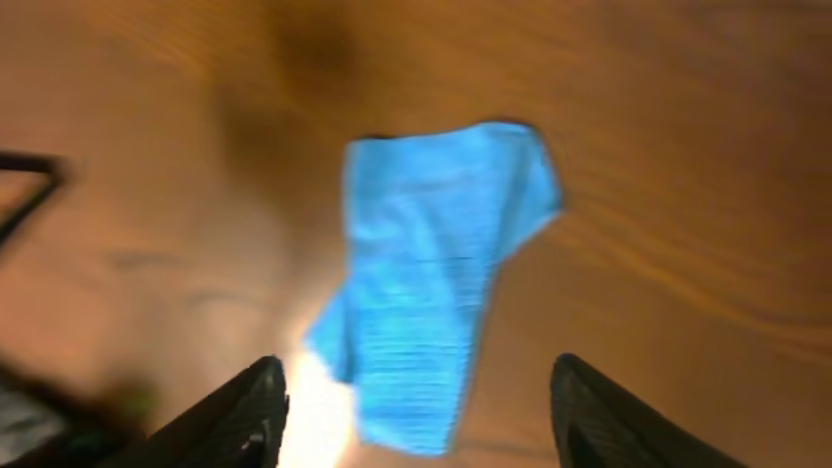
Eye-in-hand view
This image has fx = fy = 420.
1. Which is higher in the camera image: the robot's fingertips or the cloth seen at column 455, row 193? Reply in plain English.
The cloth seen at column 455, row 193 is higher in the camera image.
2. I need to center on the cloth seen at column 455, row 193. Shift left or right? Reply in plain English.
Compared with the jaws, the cloth seen at column 455, row 193 is off to the right.
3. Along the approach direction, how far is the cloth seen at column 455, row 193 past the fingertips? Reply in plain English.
Depth-wise, along the approach, the cloth seen at column 455, row 193 lies in front of the fingers by 0.316 m.
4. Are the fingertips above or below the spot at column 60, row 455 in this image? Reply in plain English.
In the image, the fingertips are above the spot at column 60, row 455.
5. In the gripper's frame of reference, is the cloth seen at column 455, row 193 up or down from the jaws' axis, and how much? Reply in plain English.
The gripper's vertical error to the cloth seen at column 455, row 193, expressed in its own frame, is 0.064 m down.
